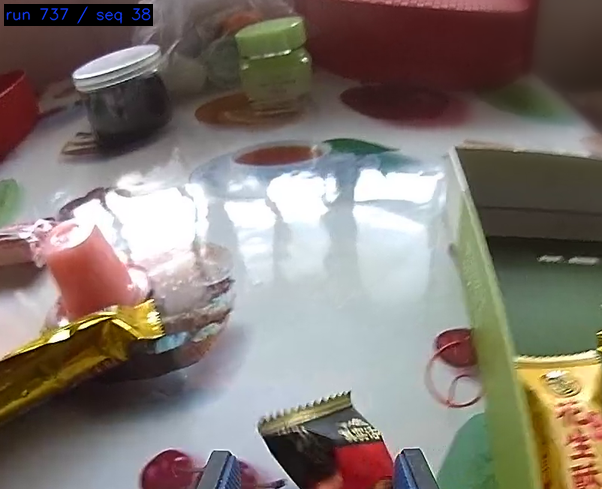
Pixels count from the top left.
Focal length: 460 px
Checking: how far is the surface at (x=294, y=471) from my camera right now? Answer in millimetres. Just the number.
110
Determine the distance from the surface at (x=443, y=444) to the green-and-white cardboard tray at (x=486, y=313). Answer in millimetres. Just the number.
46
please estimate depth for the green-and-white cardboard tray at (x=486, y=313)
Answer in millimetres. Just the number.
142
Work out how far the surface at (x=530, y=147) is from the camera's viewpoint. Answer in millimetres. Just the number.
278
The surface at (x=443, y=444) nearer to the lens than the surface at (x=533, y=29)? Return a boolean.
true
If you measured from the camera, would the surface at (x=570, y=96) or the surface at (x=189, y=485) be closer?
surface at (x=189, y=485)
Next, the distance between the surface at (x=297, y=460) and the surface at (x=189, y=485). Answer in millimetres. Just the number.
44
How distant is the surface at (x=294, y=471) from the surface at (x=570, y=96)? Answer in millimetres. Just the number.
632
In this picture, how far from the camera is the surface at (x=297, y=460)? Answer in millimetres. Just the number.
110
